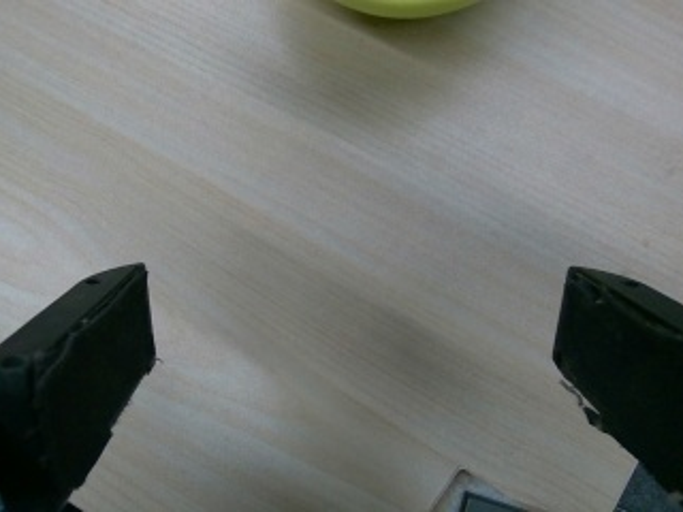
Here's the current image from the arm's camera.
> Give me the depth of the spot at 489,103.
5.7 inches
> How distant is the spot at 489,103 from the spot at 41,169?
5.7 inches
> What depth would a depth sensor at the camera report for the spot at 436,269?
5.6 inches
